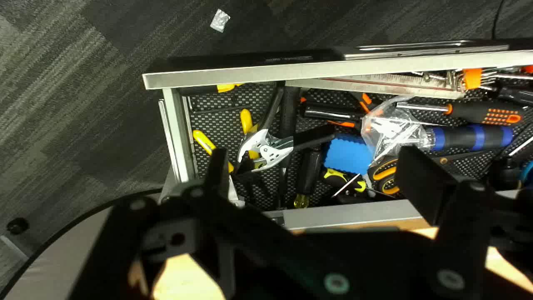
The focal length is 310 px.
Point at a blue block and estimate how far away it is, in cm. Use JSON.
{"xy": [348, 155], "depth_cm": 44.1}
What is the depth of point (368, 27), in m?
1.141
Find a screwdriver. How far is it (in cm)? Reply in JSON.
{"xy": [484, 113], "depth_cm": 45.0}
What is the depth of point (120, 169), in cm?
134.1
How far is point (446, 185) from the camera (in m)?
0.117
